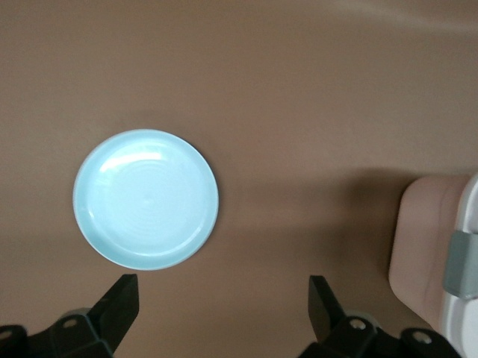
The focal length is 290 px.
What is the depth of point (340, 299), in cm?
43.7
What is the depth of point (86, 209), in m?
0.381
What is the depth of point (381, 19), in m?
0.424
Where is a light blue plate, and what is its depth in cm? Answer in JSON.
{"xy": [146, 198], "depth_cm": 39.3}
